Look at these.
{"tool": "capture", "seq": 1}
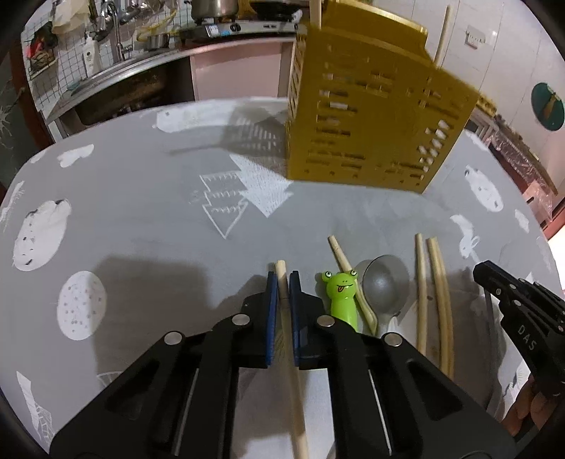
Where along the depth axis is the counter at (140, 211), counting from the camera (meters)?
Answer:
0.153 m
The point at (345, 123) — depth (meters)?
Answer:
0.142 m
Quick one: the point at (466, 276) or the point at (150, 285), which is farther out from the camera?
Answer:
the point at (466, 276)
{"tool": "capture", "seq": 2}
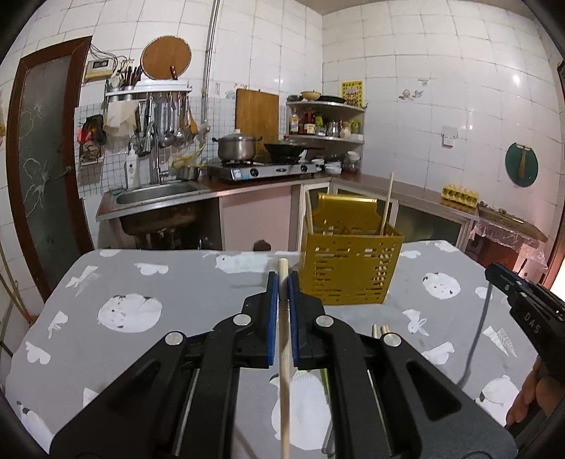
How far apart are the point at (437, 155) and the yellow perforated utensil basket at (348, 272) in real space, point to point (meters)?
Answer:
1.733 m
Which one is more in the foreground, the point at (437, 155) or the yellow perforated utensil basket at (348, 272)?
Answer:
the yellow perforated utensil basket at (348, 272)
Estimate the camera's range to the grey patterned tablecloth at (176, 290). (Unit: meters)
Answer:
0.342 m
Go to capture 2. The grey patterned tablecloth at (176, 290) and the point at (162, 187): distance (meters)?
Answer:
0.989 m
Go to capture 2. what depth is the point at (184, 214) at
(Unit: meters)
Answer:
1.033 m
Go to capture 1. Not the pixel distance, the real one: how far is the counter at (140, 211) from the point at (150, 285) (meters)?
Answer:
0.066 m
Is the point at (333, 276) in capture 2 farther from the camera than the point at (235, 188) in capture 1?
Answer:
yes
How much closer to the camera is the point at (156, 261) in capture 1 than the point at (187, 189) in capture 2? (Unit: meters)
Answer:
0.960 m
